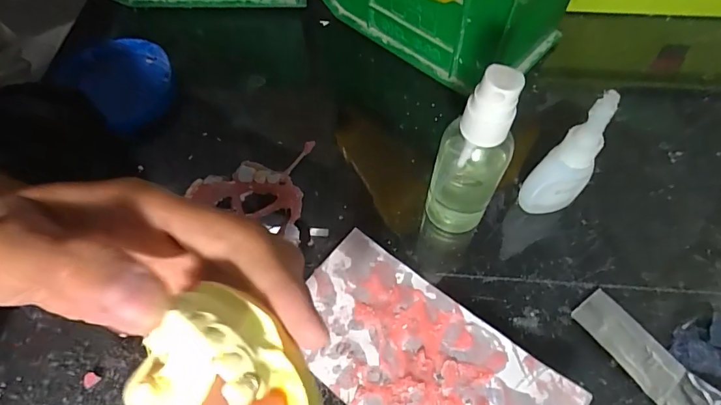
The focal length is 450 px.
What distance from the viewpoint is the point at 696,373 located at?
223mm

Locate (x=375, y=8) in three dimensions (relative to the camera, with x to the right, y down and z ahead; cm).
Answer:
(1.1, -14.2, 32.5)

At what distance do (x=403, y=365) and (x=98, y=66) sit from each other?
40.5 centimetres

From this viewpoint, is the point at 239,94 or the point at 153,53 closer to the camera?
the point at 153,53

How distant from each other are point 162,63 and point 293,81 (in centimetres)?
12.1

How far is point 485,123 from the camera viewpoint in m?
0.188

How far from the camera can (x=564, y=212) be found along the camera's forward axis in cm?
27.0

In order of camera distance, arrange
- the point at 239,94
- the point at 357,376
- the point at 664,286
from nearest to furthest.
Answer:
1. the point at 357,376
2. the point at 664,286
3. the point at 239,94

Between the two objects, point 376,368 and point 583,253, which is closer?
point 376,368

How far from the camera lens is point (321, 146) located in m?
0.487

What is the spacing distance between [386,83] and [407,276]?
0.200 metres

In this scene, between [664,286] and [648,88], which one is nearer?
[664,286]

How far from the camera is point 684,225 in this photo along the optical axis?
10.45 inches

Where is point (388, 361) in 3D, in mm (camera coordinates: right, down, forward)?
(14, 81, 228)

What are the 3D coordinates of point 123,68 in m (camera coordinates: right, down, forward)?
(-0.227, -0.129, 0.426)

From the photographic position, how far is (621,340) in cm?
23.1

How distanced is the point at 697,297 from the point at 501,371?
12.3cm

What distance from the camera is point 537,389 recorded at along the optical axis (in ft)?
0.690

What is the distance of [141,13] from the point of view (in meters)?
0.375

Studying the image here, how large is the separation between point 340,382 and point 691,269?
0.678 ft

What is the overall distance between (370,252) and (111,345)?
14.7cm

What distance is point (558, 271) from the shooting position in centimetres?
25.4

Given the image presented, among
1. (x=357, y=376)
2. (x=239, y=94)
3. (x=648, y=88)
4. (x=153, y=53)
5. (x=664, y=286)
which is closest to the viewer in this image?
(x=357, y=376)
